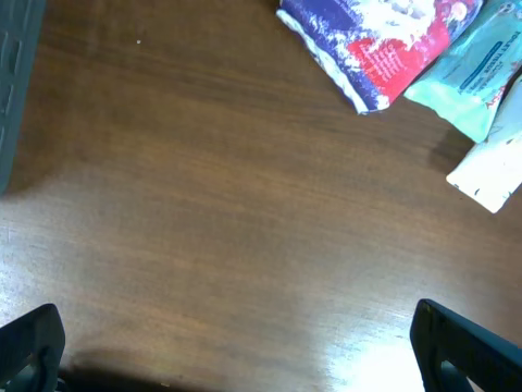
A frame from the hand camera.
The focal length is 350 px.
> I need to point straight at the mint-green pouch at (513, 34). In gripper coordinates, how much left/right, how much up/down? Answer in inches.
right by 9.4 in / up by 2.6 in
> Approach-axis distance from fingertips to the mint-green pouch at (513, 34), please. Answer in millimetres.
267 mm
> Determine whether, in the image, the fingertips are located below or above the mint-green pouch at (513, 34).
below
